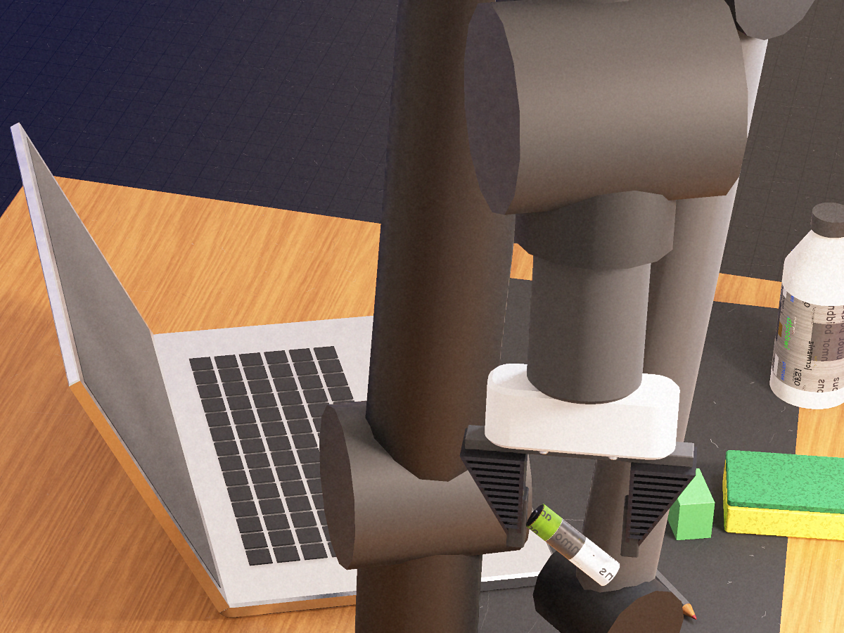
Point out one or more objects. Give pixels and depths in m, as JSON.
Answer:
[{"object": "battery", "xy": [572, 545], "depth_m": 1.482}, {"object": "bottle", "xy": [812, 316], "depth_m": 2.198}]

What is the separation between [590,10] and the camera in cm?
136.1

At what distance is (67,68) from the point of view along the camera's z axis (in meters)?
4.402

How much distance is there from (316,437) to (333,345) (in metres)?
0.125

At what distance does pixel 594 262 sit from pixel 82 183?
3.817 ft

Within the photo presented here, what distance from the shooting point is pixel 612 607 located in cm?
181.8

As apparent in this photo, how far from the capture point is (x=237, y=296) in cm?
234.4

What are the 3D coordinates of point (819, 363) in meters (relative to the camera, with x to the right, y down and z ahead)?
(0.296, 0.035, 2.217)

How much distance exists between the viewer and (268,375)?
87.64 inches

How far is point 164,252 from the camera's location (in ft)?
7.863

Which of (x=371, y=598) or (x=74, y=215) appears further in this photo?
(x=74, y=215)

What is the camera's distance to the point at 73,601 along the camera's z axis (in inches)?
78.81

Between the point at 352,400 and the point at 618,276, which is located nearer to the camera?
the point at 618,276

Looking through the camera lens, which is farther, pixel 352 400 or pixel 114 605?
pixel 352 400

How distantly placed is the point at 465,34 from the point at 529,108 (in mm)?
230

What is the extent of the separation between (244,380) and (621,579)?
48.4 cm

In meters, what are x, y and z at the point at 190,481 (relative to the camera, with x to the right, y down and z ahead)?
(-0.162, 0.115, 2.088)

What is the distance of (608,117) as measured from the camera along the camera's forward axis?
1.344m
